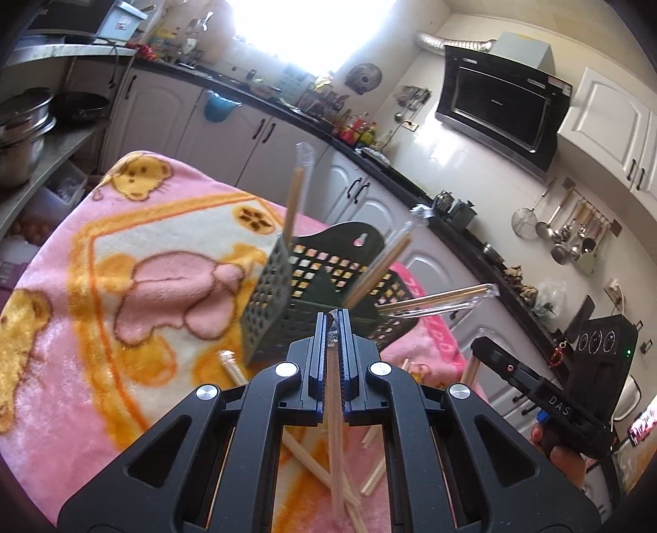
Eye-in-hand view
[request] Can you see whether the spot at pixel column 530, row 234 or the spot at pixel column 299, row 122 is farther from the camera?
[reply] the spot at pixel column 299, row 122
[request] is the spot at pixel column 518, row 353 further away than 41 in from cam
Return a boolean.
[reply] false
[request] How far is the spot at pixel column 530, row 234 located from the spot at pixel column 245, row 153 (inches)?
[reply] 62.8 in
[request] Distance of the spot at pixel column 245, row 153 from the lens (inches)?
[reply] 49.5 in
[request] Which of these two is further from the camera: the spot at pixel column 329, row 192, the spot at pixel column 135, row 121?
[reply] the spot at pixel column 329, row 192
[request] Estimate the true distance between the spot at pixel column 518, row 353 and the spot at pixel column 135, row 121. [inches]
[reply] 72.5 in
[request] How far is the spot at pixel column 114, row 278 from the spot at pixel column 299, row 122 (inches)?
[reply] 52.4 in
